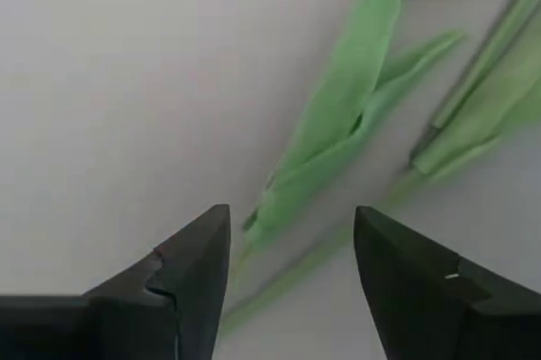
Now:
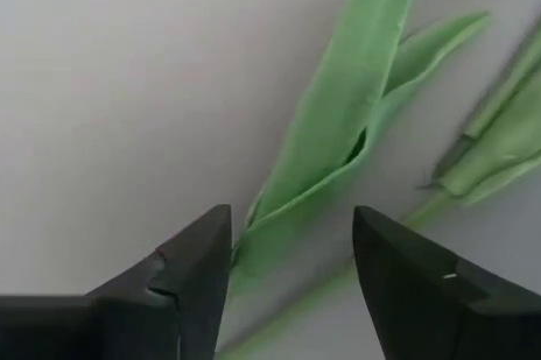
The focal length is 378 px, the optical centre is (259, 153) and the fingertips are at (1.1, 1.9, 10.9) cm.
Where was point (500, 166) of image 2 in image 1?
[459, 149]
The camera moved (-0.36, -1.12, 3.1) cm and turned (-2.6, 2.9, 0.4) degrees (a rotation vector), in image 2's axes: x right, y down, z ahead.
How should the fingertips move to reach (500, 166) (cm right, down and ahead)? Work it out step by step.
Same point in image 1: (459, 149)
Lens distortion: small
Corrected for the turn = (459, 149) rotated by (2.6, -2.9, -0.4) degrees = (435, 131)
Shift in x = 435 - 500 = -65 px
Pixels from centre = 435 - 259 = 176 px
Depth = (focal length * move right - pixels from centre * move ahead) / shift = (378 * (-0.36) - 176 * 3.1) / (-65) = (-136.08 - 545.6) / (-65) = -681.68 / (-65) = 10.5 cm
Right of the camera = (x - centre x) * depth / focal length = (500 - 259) * 10.5 / 378 = 6.7 cm
Down from the camera = (y - centre y) * depth / focal length = (166 - 153) * 10.5 / 378 = 0.4 cm
From the fingertips = (right, down, depth) - fingertips = (6.7, 0.4, 10.5) - (1.1, 1.9, 10.9) = (5.6, -1.5, -0.4) cm
Between the fingers? no
